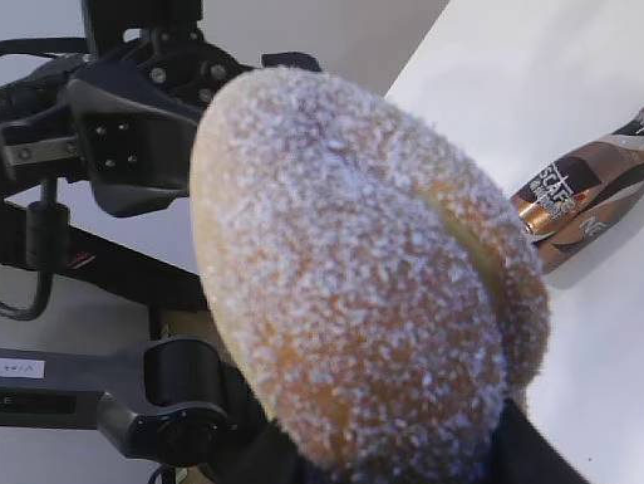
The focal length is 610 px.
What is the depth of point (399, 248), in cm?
8.6
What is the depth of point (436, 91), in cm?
70.3
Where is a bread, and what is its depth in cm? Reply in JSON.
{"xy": [370, 269], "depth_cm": 8.3}
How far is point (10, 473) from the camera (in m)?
1.785
